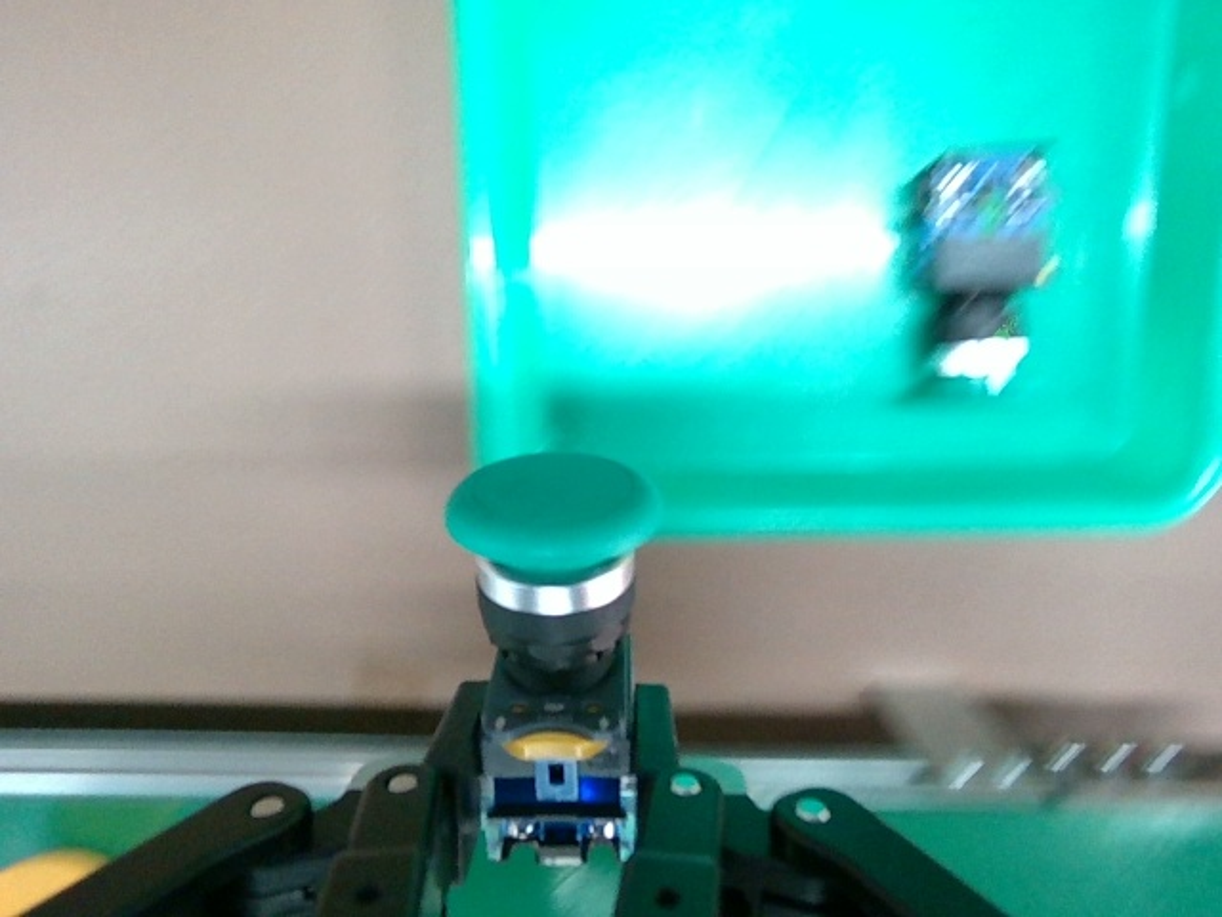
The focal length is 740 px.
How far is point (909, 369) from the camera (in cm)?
26.4
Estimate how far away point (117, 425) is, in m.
0.279
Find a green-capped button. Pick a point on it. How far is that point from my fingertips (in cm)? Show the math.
Where the fingertips would meet: at (567, 731), depth: about 16.4 cm
Green-capped button: at (548, 516), depth: about 12.1 cm
Ahead = object depth - fingertip depth = 12.1 - 16.4 = -4.3 cm
Right of the fingertips: about 0.0 cm
Down from the fingertips: about -5.1 cm
Straight-line distance = sqrt(ahead^2 + right^2 + down^2) = sqrt((-4.3)^2 + 0.0^2 + (-5.1)^2) = 6.7 cm
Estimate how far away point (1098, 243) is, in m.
0.254
